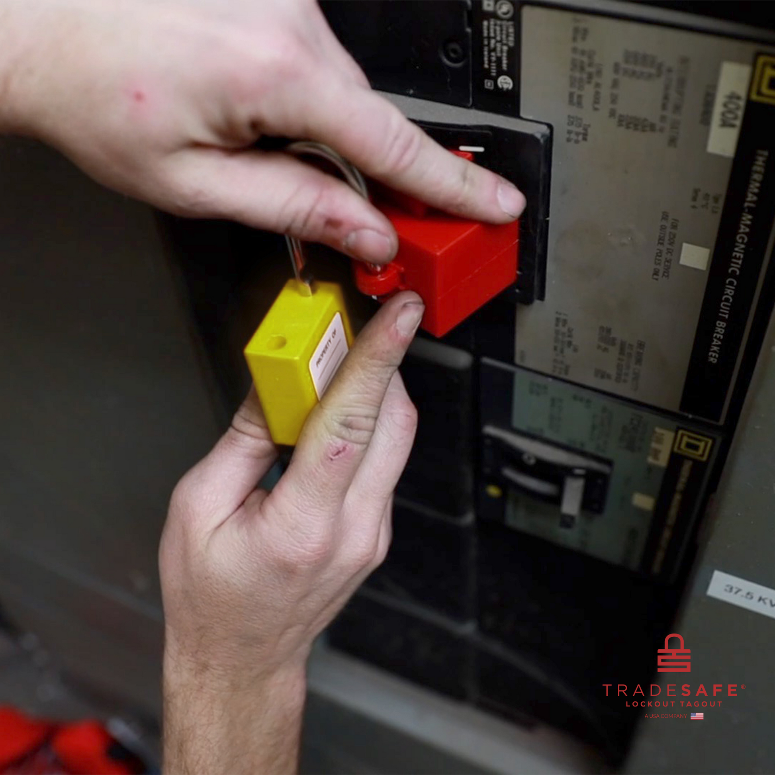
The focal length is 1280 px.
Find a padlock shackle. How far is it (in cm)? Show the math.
Position in the image: (349, 179)
Endpoints: (299, 292), (331, 148)
Size in pixels = sqrt((331 - 299)^2 + (292 - 148)^2) = 148 px
Actual size: about 3.8 cm
Distance = focal length * actual size / size in pixels = 1280 * 3.8 / 148 = 32.9 cm
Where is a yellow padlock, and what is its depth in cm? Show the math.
Position in the image: (301, 332)
Endpoints: (280, 442), (333, 151)
Size in pixels = sqrt((333 - 280)^2 + (442 - 151)^2) = 296 px
Actual size: about 8.1 cm
Distance = focal length * actual size / size in pixels = 1280 * 8.1 / 296 = 35.0 cm
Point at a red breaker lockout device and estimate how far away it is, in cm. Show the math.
Position in the image: (443, 261)
Endpoints: (354, 261), (515, 272)
Size in pixels = sqrt((515 - 354)^2 + (272 - 261)^2) = 161 px
Actual size: about 4.3 cm
Distance = focal length * actual size / size in pixels = 1280 * 4.3 / 161 = 34.2 cm
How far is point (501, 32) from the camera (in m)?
0.317
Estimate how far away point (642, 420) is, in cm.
38.5
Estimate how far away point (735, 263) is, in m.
0.327
